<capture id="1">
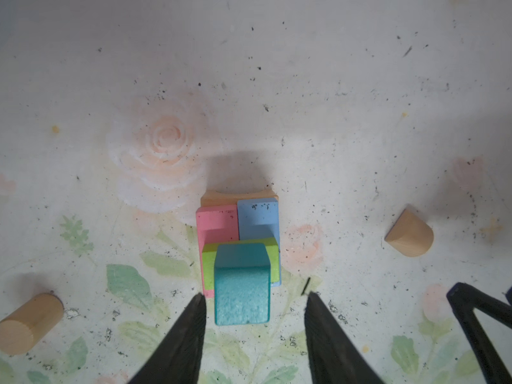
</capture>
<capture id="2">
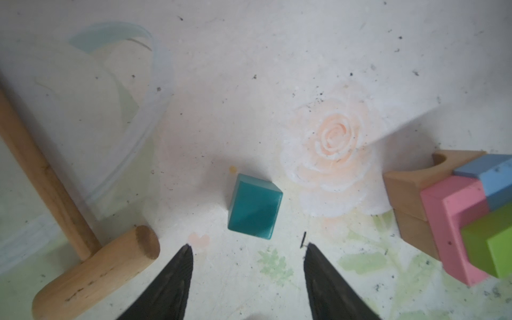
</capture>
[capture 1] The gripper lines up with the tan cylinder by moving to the left.
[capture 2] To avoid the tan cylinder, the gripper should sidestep right.
